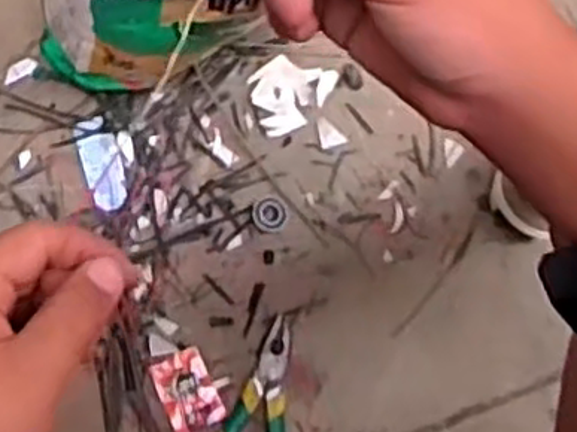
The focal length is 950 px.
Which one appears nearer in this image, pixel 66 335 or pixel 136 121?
pixel 66 335

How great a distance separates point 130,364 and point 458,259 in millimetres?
328

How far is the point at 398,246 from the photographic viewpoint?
0.954 meters

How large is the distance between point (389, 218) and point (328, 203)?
2.39 inches

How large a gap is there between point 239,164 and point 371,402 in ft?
0.833

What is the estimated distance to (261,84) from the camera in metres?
0.947

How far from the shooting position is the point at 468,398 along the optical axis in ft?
3.092

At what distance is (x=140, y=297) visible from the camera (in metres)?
0.912

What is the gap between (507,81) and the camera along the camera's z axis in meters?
0.361

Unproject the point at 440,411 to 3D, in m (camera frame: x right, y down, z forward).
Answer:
(0.137, 0.179, 0.942)

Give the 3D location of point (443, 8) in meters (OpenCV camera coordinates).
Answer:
(0.056, -0.075, 0.348)

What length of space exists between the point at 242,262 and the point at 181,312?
7.5 centimetres

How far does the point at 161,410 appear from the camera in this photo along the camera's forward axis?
900 millimetres

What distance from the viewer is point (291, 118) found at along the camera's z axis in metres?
0.953

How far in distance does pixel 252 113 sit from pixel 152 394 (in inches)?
11.24

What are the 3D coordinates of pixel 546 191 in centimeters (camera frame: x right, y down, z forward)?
(10.1, -1.1, 39.8)

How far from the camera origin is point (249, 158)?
939mm

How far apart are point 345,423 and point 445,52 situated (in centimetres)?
62.0

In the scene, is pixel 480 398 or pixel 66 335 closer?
pixel 66 335

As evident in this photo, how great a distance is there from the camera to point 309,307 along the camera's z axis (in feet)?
3.061
